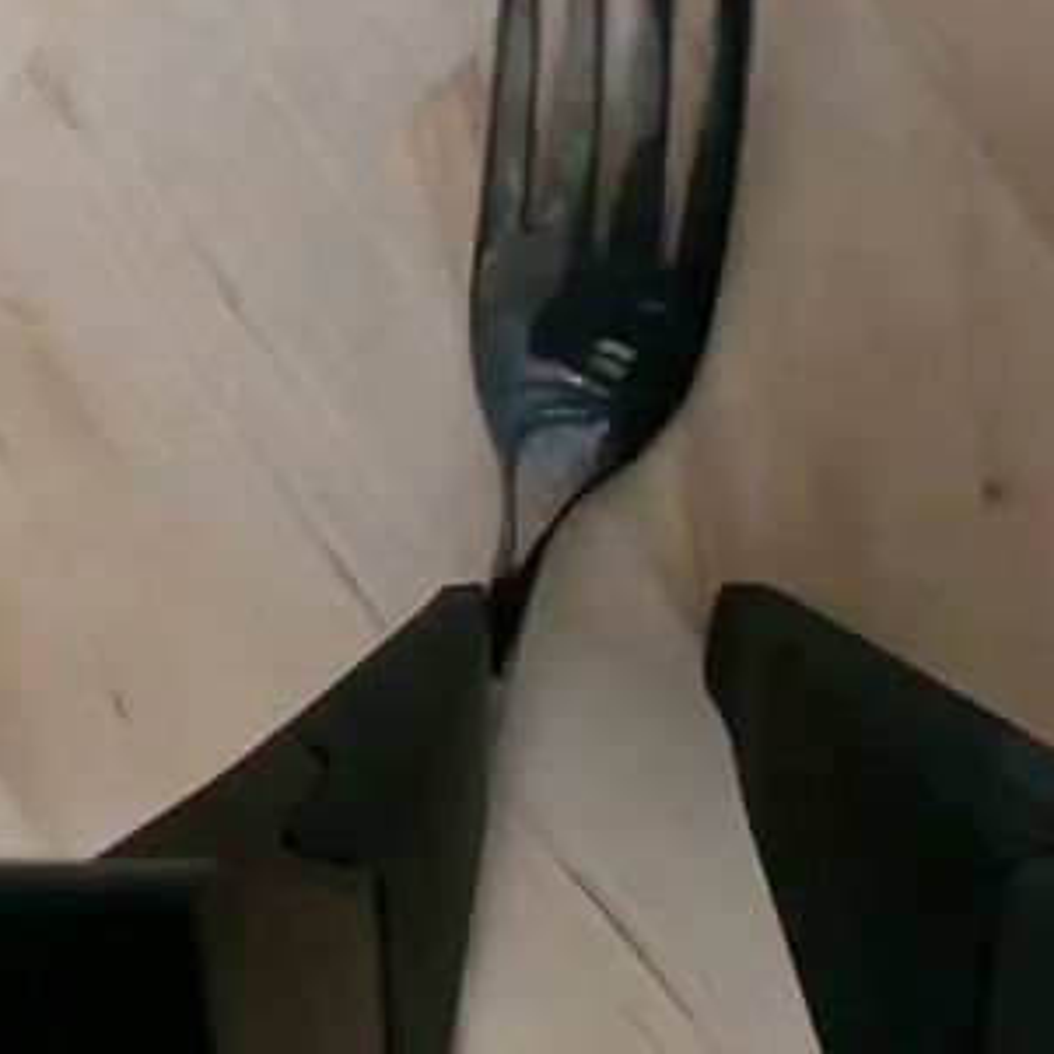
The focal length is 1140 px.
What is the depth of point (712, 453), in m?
0.096
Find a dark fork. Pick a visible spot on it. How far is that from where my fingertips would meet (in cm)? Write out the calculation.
Where the fingertips would meet: at (623, 620), depth ~ 10.9 cm
Dark fork: at (590, 271), depth ~ 9.5 cm
Ahead = object depth - fingertip depth = 9.5 - 10.9 = -1.4 cm
Right of the fingertips ~ -0.4 cm
Down from the fingertips ~ -3.1 cm
Total distance = sqrt(ahead**2 + right**2 + down**2) = sqrt((-1.4)**2 + (-0.4)**2 + (-3.1)**2) = 3.4 cm
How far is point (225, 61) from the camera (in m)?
0.105
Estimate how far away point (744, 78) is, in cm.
9.0
